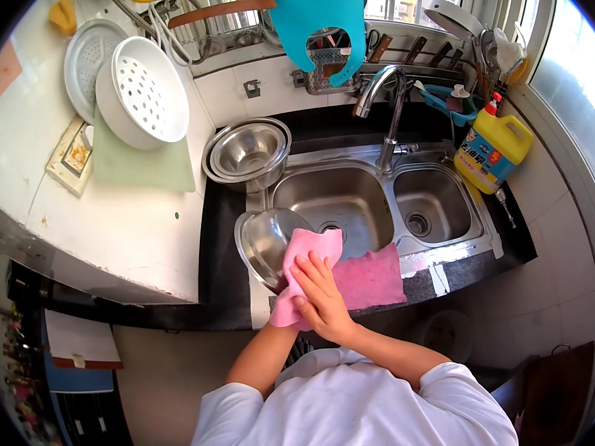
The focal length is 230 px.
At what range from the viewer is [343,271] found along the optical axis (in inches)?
21.87

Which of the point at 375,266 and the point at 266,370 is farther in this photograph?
the point at 375,266

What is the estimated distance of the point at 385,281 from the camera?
0.532 meters

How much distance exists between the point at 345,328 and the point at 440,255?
400 millimetres

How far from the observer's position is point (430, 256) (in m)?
0.547

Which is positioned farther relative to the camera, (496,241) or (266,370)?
(496,241)

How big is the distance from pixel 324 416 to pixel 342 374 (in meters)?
0.128

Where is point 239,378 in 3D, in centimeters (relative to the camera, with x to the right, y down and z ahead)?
(-10.1, 26.2, 31.5)

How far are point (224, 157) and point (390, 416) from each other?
0.730 metres

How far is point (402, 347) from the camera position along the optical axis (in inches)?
12.07

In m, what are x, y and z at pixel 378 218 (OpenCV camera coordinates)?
(0.273, -0.014, 0.743)

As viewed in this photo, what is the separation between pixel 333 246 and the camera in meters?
0.381

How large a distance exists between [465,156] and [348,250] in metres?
0.527

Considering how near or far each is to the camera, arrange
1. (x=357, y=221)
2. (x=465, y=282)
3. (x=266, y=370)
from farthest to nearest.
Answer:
(x=357, y=221) → (x=465, y=282) → (x=266, y=370)

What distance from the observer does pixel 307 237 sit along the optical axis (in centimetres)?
31.9

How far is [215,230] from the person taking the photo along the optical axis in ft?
2.115

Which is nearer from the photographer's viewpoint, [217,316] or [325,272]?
[325,272]

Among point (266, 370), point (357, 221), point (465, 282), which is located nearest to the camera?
point (266, 370)

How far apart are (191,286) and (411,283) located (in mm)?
546

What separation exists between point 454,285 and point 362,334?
369 mm

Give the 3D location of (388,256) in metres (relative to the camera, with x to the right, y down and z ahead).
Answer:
(0.237, 0.086, 0.560)

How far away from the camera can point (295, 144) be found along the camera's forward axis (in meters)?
0.772

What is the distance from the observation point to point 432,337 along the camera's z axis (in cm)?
95.0
